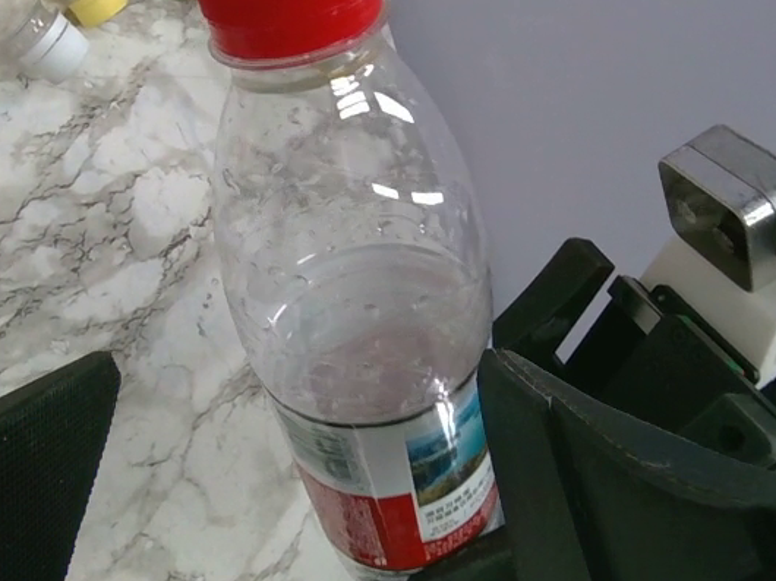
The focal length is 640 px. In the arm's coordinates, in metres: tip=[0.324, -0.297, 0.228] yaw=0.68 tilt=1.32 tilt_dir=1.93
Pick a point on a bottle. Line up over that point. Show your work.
Bottle: at (349, 229)
Where the gripper would land: (295, 363)
Error right in the picture ≈ -0.015 m, after correcting for the viewing angle (in raw pixels, the point is right of the landing spot)
Error up in the picture ≈ 0.023 m
Picture right, in the arm's axes = (cos(yaw), sin(yaw)) = (cos(0.68), sin(0.68)) = (0.778, 0.629)
Picture up, in the arm's axes = (-sin(yaw), cos(yaw)) = (-0.629, 0.778)
Move = error right × picture right + error up × picture up = -0.015 × (0.778, 0.629) + 0.023 × (-0.629, 0.778) = (-0.026, 0.008) m
Target = tip + move = (0.324, -0.297) + (-0.026, 0.008) = (0.298, -0.289) m
Length of the move = √((-0.026)² + 0.008²) = 0.027 m
Lined up before moving (within 0.02 m)? 0.027 ≥ 0.02, so no
